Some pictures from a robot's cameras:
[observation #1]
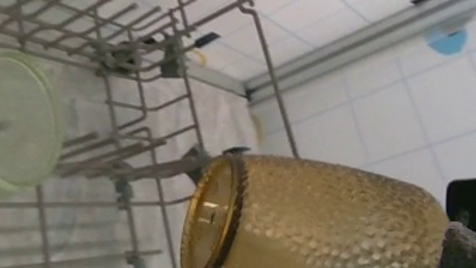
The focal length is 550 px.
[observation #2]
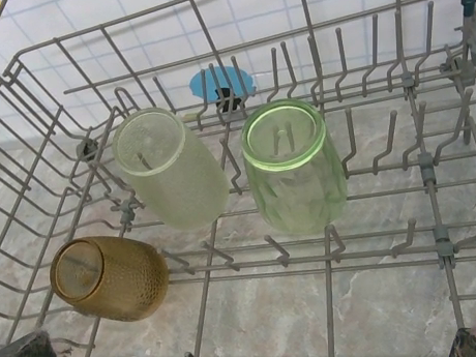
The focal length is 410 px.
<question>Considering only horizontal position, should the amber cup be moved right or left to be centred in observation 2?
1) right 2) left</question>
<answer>1)</answer>
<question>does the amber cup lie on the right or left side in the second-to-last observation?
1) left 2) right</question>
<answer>2)</answer>
